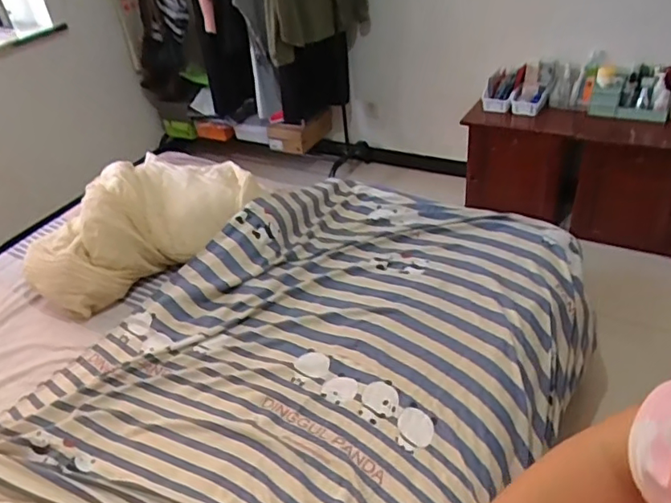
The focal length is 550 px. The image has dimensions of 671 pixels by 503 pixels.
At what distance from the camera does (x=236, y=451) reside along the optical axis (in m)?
1.164

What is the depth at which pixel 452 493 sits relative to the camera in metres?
1.070

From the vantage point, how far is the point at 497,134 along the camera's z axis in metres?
2.020

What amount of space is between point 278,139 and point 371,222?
1.105 m

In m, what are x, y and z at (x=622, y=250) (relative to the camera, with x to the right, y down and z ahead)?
(1.083, -0.005, 2.064)

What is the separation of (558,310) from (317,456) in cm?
69.4

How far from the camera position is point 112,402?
127.6 centimetres

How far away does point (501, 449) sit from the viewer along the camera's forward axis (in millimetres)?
1133

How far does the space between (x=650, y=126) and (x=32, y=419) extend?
78.66 inches

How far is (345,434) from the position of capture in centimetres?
117.1

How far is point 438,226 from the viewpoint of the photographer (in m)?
1.693

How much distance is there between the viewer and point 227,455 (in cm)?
116.1

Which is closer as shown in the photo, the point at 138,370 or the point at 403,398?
the point at 403,398

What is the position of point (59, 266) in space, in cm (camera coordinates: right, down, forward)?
(-76.3, 4.1, 151.7)

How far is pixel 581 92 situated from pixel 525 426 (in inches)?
51.06

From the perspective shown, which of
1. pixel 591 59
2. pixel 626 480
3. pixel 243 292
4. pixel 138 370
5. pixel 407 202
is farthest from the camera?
pixel 591 59

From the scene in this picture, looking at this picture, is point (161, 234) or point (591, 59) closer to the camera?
point (161, 234)

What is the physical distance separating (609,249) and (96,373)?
5.903ft

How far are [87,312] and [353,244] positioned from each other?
2.600 ft

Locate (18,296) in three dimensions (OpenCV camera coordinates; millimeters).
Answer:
(-977, 138, 1691)

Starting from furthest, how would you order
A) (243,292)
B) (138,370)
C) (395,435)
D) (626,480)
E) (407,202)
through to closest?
(407,202) → (243,292) → (138,370) → (395,435) → (626,480)

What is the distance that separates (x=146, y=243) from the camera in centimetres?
162.6

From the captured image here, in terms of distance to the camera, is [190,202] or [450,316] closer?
[450,316]
